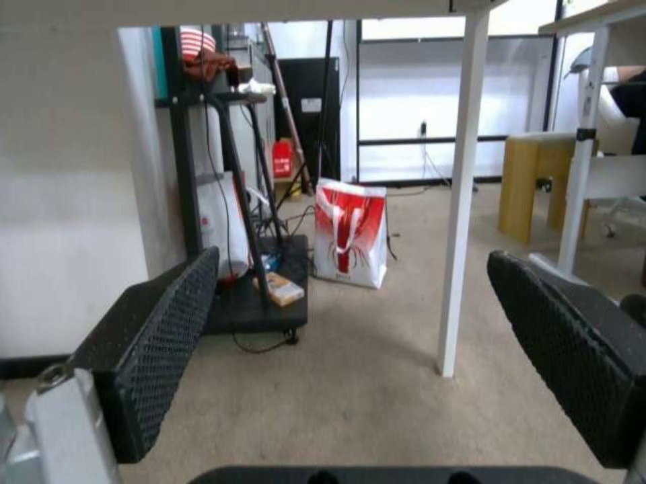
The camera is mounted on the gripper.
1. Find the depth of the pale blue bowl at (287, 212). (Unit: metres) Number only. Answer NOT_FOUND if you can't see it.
NOT_FOUND
2. 1 meter — is point (406, 437) closer than that to the camera?
yes
3. What is the depth value of the red-and-white bag at (351, 231) (metres)? Number only. Answer NOT_FOUND if you can't see it.
1.31
4. is point (344, 105) further away than 6 meters from cam
no
